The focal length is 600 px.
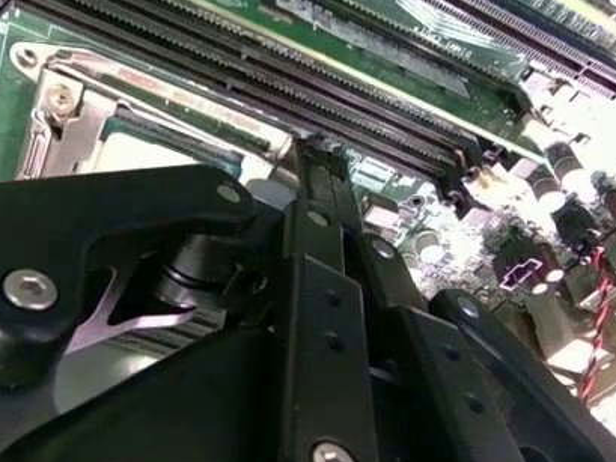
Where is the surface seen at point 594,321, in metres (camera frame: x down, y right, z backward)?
(0.032, 0.100, -0.217)

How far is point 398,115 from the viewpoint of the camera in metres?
0.170

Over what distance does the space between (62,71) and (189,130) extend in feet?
0.125

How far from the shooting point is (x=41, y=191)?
0.284 feet

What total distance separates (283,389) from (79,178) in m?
0.049

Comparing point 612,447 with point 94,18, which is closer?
point 612,447

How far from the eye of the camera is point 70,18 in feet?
0.483

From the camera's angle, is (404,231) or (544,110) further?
(404,231)

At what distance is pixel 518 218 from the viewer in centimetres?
20.5

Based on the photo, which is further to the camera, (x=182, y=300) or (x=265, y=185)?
(x=265, y=185)

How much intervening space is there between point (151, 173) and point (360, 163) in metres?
0.094

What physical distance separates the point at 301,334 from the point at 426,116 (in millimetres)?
111

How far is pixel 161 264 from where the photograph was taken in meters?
0.109

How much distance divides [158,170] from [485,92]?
0.094 meters

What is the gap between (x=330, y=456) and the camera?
65 mm

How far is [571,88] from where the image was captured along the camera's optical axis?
16.8 centimetres

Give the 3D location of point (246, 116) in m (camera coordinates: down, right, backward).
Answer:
(-0.033, -0.018, -0.172)

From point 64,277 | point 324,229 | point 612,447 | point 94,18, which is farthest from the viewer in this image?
point 94,18

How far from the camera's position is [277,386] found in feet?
0.242

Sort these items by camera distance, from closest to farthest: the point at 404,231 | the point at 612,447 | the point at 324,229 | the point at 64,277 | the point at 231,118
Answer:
the point at 64,277
the point at 612,447
the point at 324,229
the point at 231,118
the point at 404,231

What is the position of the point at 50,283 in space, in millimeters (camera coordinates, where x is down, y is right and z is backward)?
(7, -32, -73)

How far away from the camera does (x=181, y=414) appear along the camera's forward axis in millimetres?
69
